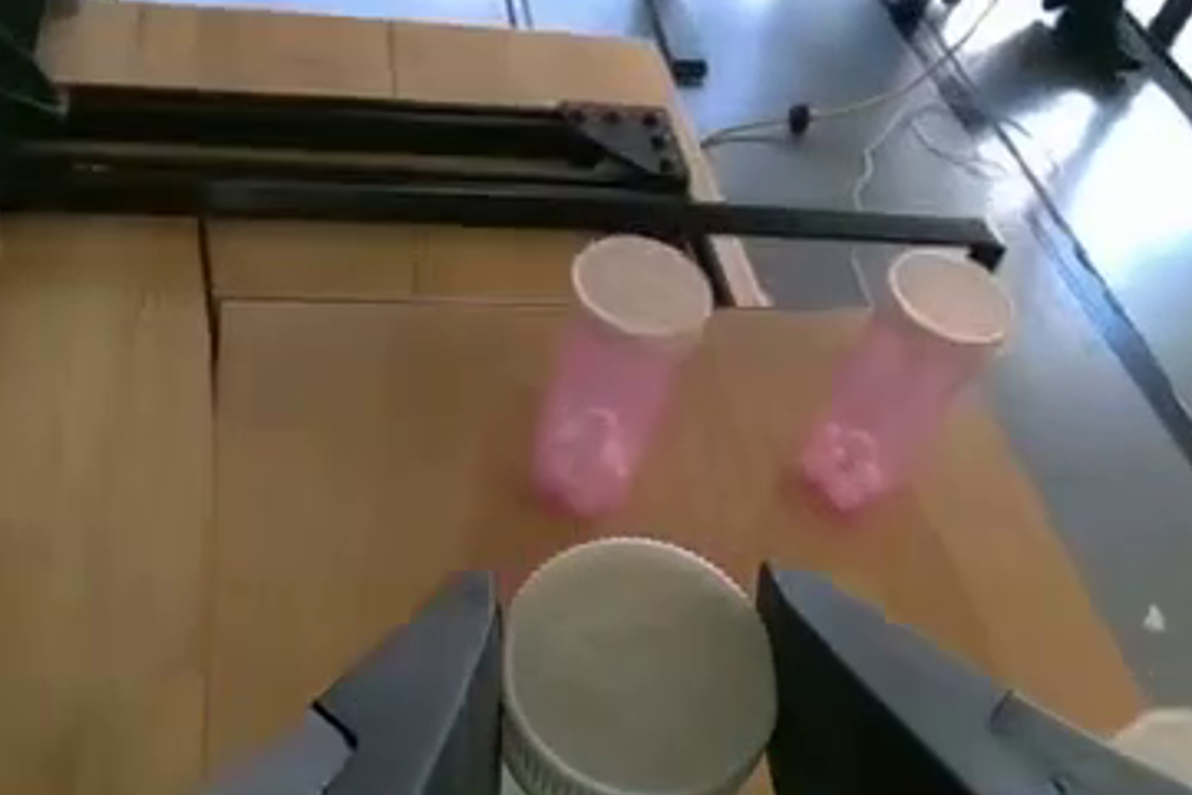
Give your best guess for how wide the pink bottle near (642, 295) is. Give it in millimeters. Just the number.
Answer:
22
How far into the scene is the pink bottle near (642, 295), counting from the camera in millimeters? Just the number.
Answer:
194
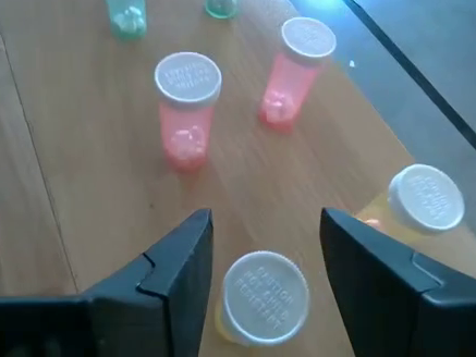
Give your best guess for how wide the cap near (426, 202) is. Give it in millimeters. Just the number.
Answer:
26
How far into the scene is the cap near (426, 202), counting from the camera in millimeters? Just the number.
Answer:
129
